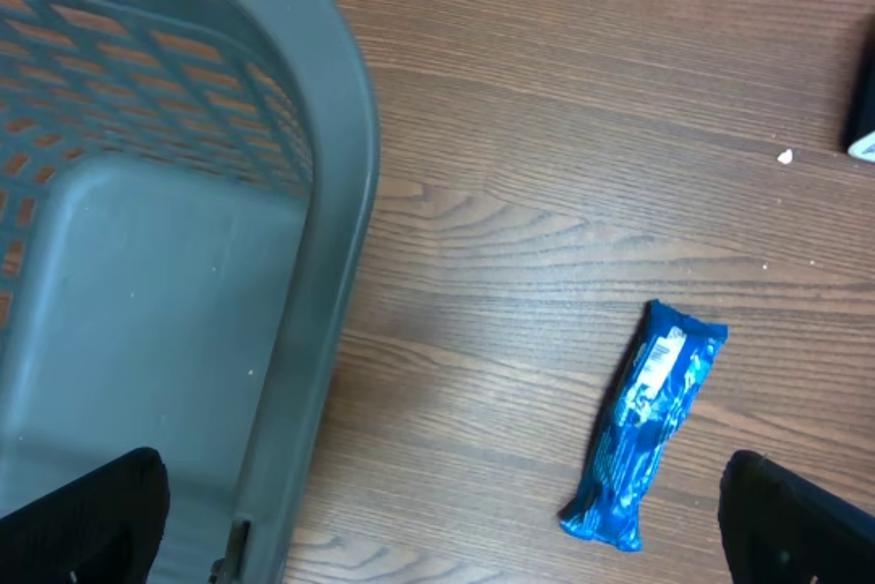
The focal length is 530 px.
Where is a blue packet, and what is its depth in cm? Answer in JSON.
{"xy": [681, 341], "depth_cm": 38.5}
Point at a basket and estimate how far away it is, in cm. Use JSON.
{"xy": [148, 146], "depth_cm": 36.7}
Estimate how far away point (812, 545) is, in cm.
6.8
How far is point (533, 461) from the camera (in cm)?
41.4
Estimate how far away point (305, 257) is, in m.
0.13
